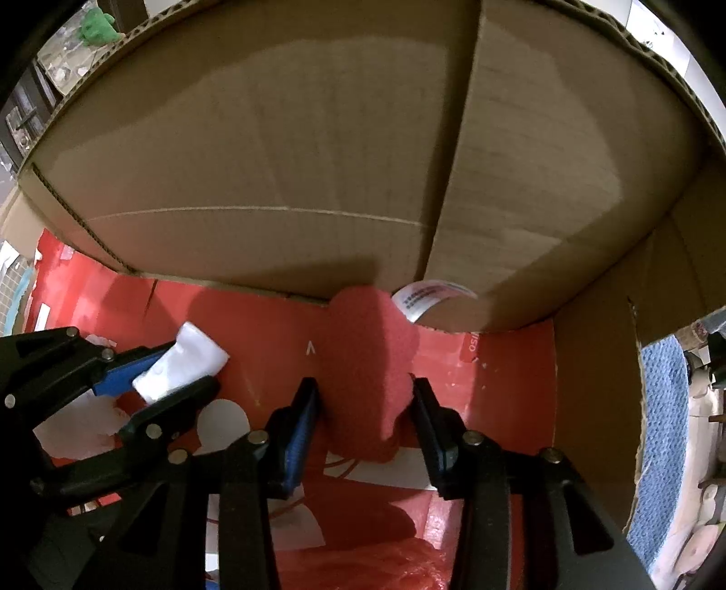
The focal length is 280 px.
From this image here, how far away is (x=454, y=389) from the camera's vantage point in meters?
0.125

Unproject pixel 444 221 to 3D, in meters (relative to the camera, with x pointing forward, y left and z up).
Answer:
(0.072, -0.023, 0.026)

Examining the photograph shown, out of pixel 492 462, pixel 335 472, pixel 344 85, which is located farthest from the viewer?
pixel 335 472

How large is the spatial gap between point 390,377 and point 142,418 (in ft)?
0.332

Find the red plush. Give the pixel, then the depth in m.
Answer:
[368,363], 0.098 m

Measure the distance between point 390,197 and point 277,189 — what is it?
0.033m

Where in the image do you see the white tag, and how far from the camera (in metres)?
[431, 297], 0.107 metres

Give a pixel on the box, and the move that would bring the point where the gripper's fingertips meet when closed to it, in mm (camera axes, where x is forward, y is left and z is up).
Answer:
(291, 150), offset (-70, 19, 78)

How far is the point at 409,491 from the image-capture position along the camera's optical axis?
109 mm

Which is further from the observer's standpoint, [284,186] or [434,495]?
[434,495]

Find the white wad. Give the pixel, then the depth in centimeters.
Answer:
(182, 366), 11.0 centimeters

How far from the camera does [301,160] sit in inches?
2.45

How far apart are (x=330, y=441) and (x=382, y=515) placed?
0.152 feet

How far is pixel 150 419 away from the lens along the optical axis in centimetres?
8.1

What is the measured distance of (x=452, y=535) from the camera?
0.319 feet

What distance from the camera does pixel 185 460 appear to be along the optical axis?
60mm

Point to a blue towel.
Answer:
[660, 431]

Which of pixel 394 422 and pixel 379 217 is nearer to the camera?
pixel 379 217

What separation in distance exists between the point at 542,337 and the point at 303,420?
0.109 metres

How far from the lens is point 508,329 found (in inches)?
4.88

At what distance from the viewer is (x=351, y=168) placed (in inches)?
2.46

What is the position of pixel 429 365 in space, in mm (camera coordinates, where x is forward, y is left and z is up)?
(130, -32, -24)

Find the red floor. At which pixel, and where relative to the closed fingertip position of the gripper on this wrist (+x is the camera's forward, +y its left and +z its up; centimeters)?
(508, 386), offset (-1.1, -6.9, 0.2)
